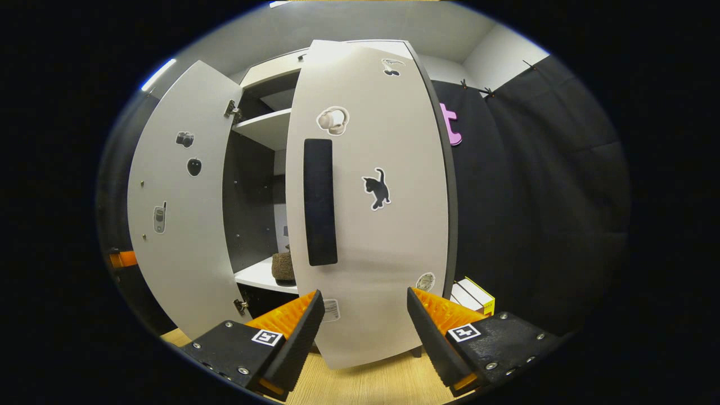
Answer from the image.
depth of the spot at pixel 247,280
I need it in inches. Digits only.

13.9

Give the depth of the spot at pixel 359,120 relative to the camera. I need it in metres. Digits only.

0.267

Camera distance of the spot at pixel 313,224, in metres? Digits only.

0.213

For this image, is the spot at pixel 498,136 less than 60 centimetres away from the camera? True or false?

False

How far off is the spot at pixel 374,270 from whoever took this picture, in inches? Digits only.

10.7

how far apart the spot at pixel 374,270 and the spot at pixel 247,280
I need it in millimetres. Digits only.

333

